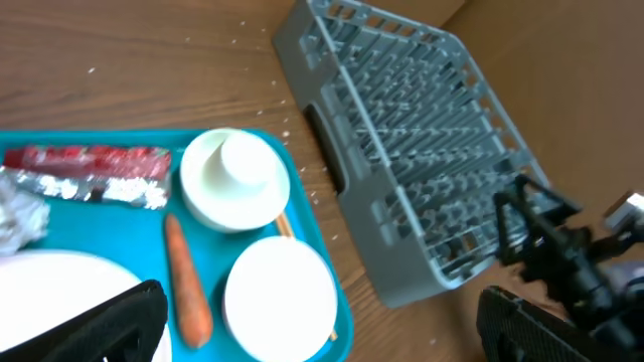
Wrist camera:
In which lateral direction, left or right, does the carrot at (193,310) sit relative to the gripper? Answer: Left.
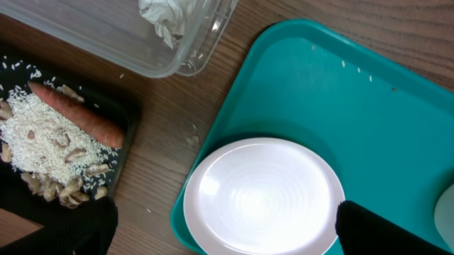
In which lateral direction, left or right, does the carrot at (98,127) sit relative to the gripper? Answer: Left.
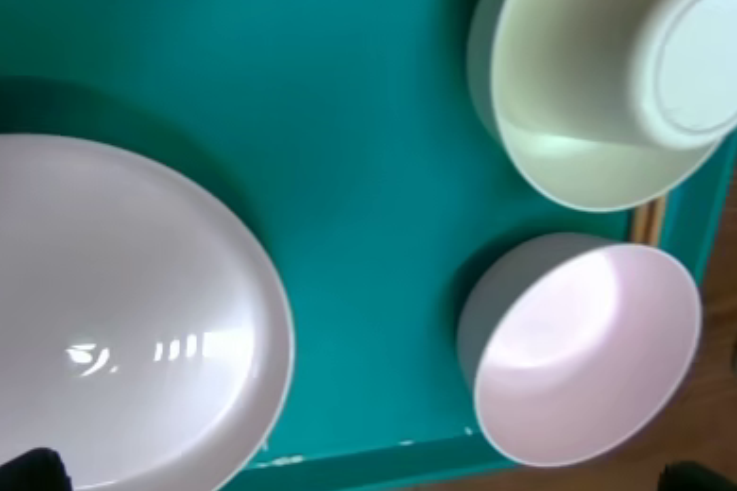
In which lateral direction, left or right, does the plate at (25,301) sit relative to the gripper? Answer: Left.
